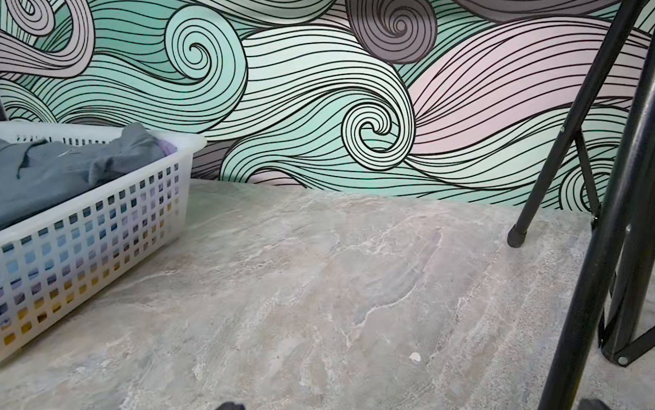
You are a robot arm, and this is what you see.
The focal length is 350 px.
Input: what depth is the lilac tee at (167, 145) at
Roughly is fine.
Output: approximately 44 cm
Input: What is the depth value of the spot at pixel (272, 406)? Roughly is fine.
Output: approximately 26 cm
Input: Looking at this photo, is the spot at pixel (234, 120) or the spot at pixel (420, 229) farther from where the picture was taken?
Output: the spot at pixel (234, 120)
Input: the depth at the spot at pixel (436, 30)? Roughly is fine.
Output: approximately 43 cm
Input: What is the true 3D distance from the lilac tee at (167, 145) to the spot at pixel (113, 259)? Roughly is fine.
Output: approximately 12 cm
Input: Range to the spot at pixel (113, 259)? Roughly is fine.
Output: approximately 38 cm
